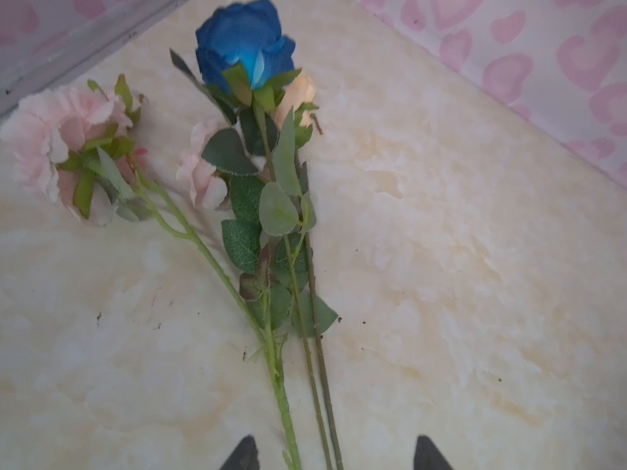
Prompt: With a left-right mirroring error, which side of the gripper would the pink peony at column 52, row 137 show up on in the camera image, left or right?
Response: right

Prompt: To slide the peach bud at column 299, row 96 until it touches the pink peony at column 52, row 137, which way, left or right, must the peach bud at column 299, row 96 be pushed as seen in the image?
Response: left

